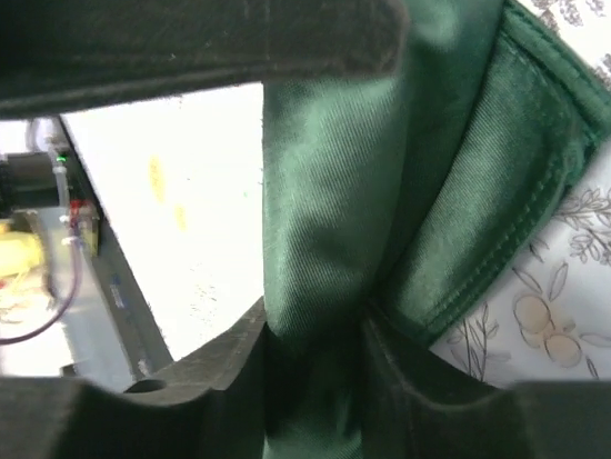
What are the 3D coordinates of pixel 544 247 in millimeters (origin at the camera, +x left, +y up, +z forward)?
(-56, -4, 99)

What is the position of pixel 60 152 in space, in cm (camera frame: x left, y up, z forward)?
(26.9, 8.4, 48.9)

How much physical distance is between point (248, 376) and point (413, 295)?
0.052m

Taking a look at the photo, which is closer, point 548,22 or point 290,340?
point 548,22

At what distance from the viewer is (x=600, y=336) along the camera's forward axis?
0.092 m

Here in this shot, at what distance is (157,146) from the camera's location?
282 millimetres

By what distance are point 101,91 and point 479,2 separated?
0.078m

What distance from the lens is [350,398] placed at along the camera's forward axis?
0.128 meters

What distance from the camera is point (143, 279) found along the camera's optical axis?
354 millimetres

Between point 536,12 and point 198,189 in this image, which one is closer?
point 536,12

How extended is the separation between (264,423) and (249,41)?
3.83 inches

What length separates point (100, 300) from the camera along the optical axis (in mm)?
501

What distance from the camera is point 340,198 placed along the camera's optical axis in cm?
10.4

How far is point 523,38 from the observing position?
9.3 cm

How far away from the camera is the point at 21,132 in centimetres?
63.9

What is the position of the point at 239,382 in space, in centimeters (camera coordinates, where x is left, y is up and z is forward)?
(1.3, -2.9, 8.3)

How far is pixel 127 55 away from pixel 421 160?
0.069 meters

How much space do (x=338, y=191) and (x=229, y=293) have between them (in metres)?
0.146

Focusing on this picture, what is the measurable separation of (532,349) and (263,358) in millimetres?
68

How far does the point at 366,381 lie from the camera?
0.113 meters

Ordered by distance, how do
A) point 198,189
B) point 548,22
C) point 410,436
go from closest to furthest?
point 410,436
point 548,22
point 198,189

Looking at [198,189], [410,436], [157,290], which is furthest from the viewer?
[157,290]

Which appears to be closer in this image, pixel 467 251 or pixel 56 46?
pixel 56 46
